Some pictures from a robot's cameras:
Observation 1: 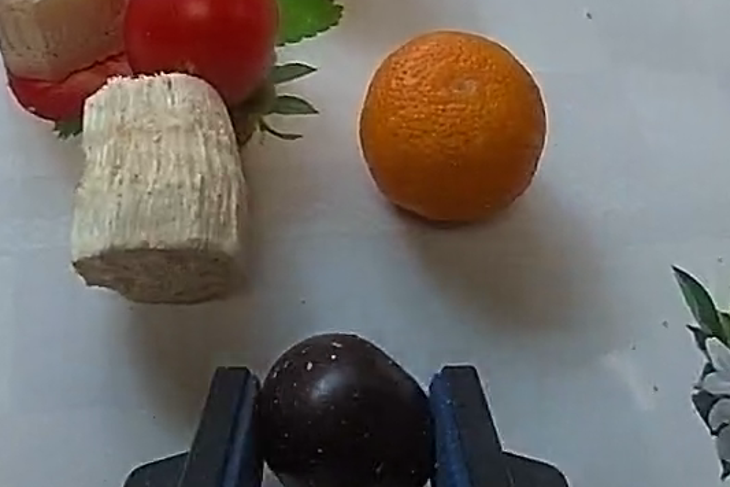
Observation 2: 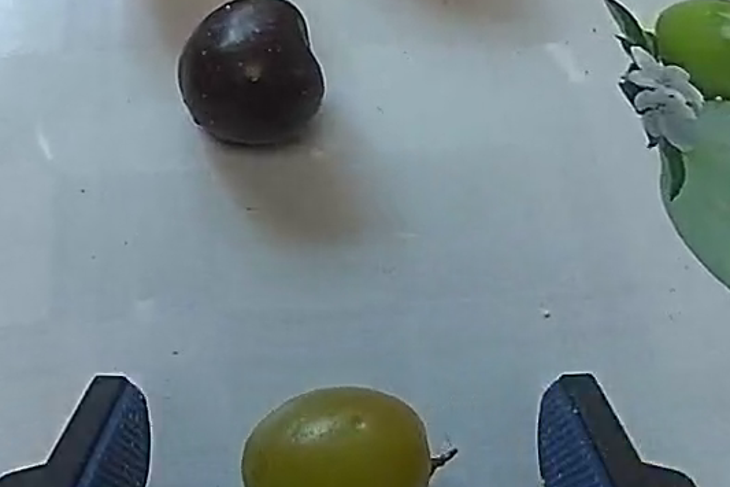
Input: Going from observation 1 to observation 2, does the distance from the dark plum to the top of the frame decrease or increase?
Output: decrease
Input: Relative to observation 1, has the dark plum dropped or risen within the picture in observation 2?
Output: risen
